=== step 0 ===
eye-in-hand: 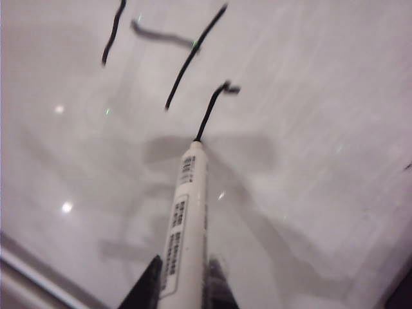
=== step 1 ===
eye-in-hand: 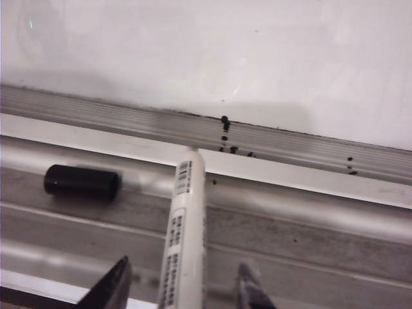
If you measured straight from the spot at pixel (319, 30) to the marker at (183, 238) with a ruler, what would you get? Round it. Around 0.10 m
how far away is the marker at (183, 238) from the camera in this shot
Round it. Around 0.10 m
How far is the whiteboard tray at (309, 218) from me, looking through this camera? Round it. Around 0.15 m
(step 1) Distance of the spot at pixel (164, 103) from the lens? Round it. Around 0.15 m
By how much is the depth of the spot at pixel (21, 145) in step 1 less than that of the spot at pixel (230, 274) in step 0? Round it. 0.05 m
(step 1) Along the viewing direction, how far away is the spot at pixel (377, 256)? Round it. Around 0.14 m
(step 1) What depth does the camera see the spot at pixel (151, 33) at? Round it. Around 0.13 m
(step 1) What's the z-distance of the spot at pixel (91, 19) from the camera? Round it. Around 0.13 m
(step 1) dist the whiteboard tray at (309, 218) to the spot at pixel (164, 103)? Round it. Around 0.09 m
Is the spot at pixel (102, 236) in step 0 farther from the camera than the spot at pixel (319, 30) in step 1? Yep
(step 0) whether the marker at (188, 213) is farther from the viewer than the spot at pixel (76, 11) Nope
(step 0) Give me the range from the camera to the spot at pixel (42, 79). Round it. Around 0.20 m
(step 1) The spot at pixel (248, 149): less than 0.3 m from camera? Yep
